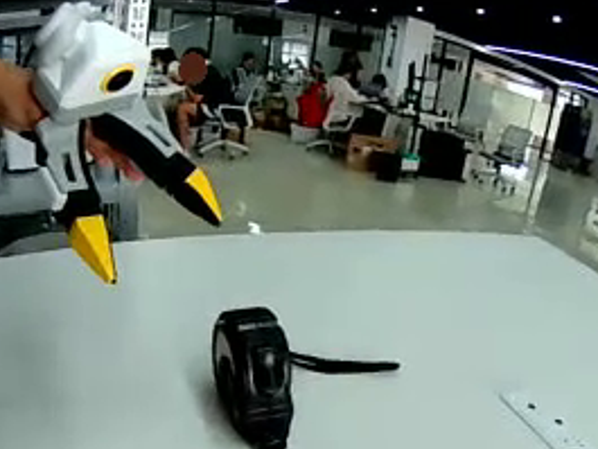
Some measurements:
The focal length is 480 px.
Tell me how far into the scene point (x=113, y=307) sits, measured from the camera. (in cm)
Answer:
About 49.6 cm.
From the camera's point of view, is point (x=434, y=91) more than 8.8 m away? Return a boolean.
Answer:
False
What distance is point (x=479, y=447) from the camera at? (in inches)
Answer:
Depth: 14.0 in.
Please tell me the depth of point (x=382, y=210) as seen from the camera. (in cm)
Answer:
Maybe 358.7 cm.
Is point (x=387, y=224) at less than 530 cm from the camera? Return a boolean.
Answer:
True
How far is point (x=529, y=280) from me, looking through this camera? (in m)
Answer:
Roughly 0.761 m from the viewpoint.
